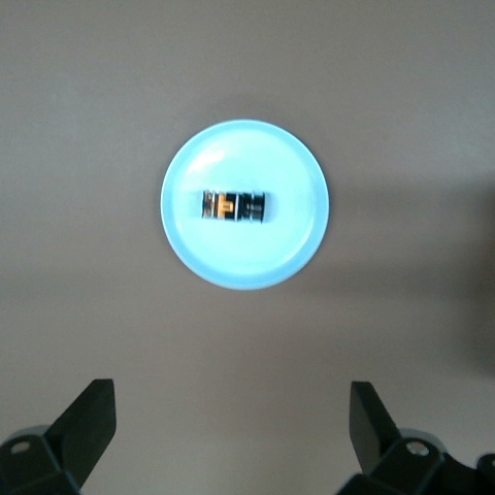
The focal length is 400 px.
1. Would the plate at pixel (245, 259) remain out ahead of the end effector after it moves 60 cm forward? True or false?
False.
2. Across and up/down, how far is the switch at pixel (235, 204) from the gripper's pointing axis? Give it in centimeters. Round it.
1 to the left and 9 up
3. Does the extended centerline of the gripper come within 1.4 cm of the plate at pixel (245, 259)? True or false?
False.
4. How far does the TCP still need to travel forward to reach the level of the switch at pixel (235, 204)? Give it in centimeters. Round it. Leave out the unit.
27
